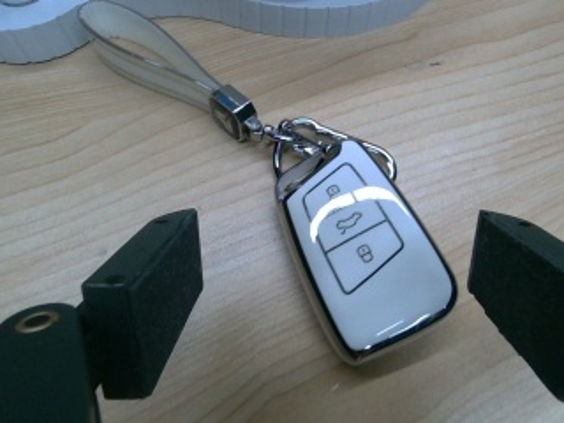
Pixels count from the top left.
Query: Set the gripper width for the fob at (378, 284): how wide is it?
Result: 1.5 in.
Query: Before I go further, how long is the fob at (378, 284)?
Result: 2.6 in.
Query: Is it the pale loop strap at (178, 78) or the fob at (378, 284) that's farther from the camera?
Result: The pale loop strap.
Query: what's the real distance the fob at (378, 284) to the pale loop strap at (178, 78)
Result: 4.2 in.
